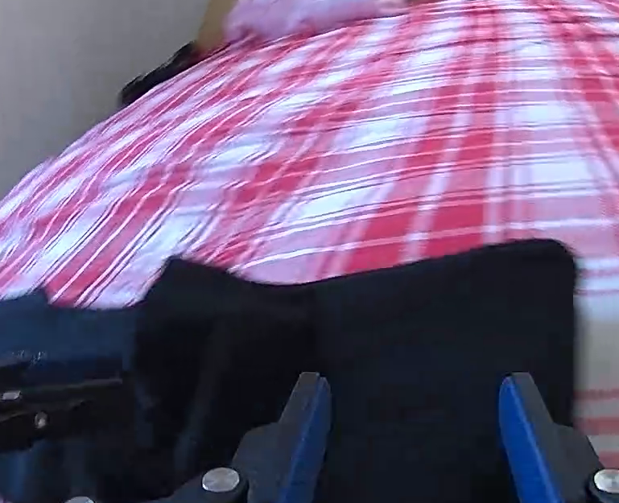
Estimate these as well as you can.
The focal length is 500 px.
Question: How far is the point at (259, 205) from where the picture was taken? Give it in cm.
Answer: 41.9 cm

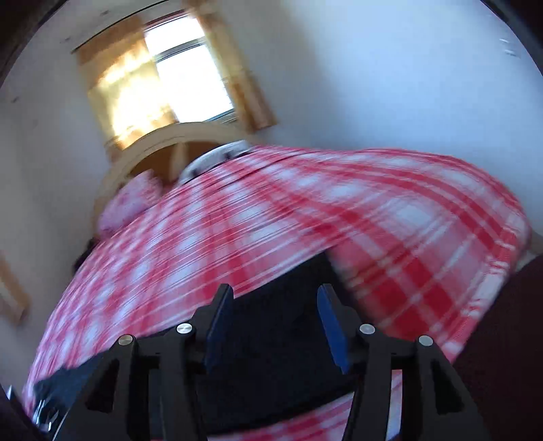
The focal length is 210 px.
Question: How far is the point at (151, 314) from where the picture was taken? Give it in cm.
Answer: 27.6 cm

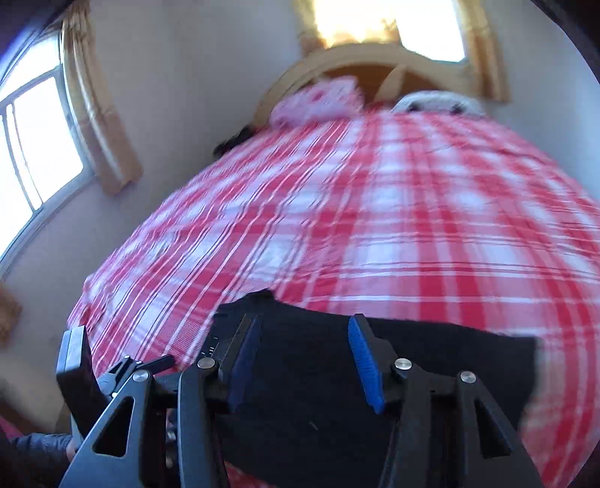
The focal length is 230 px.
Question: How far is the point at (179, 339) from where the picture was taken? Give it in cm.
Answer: 27.1 cm

